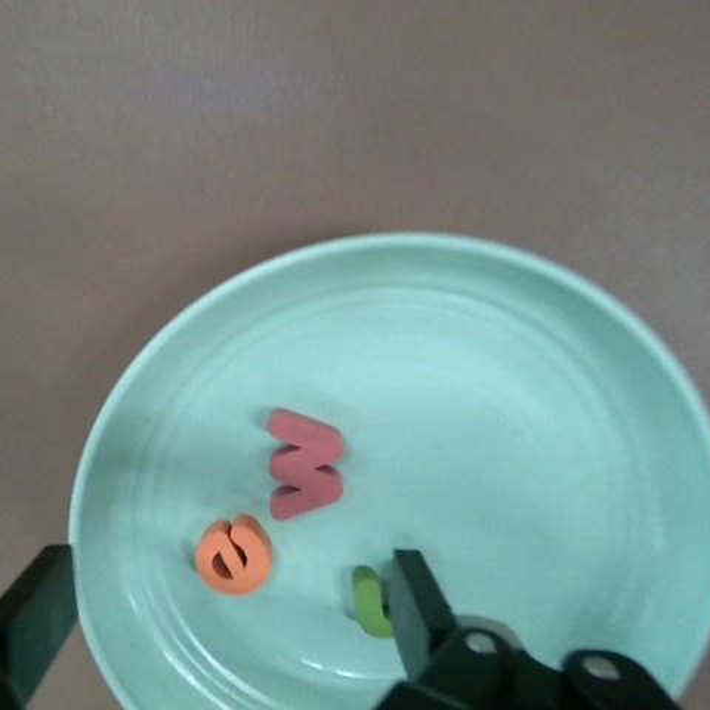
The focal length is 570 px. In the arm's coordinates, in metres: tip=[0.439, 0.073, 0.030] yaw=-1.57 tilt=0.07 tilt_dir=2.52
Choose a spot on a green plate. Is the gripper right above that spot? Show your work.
Green plate: pixel (568, 445)
Going straight down, the gripper lands at: (245, 523)
Error right in the picture ≈ 0.105 m
Error up in the picture ≈ 0.026 m
Picture right, in the arm's axes = (cos(yaw), sin(yaw)) = (cos(-1.57), sin(-1.57)) = (0.001, -1.000)
Picture up, in the arm's axes = (-sin(yaw), cos(yaw)) = (1.000, 0.001)
Move = error right × picture right + error up × picture up = 0.105 × (0.001, -1.000) + 0.026 × (1.000, 0.001) = (0.026, -0.105) m
Target = tip + move = (0.439, 0.073) + (0.026, -0.105) = (0.465, -0.032) m
Distance to move = √(0.026² + (-0.105)²) = 0.108 m
Lined up (within 0.02 m)? 0.108 ≥ 0.02, so no
